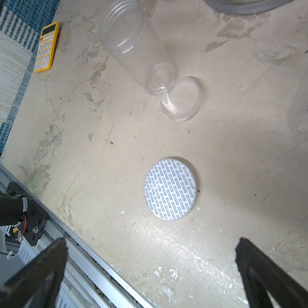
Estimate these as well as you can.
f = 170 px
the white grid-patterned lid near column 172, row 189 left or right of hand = right
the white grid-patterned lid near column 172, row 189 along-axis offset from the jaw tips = 14 centimeters
